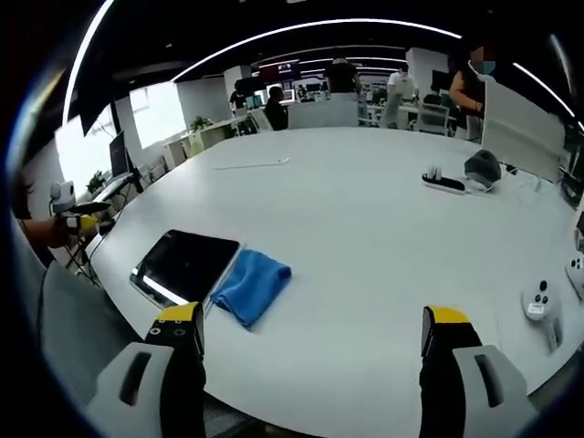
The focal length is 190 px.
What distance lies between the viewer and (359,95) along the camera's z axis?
6.612 ft

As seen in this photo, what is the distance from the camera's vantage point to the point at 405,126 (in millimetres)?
2097

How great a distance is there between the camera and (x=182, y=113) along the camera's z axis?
3993mm

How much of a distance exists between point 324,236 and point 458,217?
27.5 cm

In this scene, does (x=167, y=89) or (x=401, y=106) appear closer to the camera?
(x=401, y=106)

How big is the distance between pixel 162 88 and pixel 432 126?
20.262ft

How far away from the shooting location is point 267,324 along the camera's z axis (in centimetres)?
19.1

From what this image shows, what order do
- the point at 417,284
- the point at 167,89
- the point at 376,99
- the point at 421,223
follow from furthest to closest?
the point at 167,89, the point at 376,99, the point at 421,223, the point at 417,284

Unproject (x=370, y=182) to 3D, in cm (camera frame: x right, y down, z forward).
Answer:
(16.6, -9.4, 43.1)

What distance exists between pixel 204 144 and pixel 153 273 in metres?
4.057

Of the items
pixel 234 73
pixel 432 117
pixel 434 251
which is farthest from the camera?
pixel 234 73

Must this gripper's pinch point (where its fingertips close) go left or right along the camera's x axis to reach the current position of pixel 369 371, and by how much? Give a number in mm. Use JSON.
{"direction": "right", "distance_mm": 53}

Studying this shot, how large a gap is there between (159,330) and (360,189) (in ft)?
1.365

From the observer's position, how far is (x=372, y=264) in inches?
9.48

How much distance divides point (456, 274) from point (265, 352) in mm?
265

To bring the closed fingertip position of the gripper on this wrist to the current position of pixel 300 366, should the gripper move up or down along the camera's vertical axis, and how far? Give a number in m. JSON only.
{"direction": "down", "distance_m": 0.087}

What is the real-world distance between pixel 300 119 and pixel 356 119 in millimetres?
378

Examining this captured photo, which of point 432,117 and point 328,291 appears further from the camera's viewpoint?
point 432,117

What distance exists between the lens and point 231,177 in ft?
1.895

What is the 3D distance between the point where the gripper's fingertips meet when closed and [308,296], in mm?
96

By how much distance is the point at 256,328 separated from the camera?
7.38 inches

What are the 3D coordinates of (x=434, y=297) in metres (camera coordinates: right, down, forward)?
(0.163, 0.093, 0.180)

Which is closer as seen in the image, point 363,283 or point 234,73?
point 363,283

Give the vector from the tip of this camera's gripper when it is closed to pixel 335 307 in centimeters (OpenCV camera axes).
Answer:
(2.7, 4.3, 7.2)

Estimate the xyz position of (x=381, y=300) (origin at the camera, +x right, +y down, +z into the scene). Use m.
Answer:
(0.093, 0.092, 0.196)

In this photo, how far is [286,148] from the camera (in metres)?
0.766

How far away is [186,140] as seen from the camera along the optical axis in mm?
3794
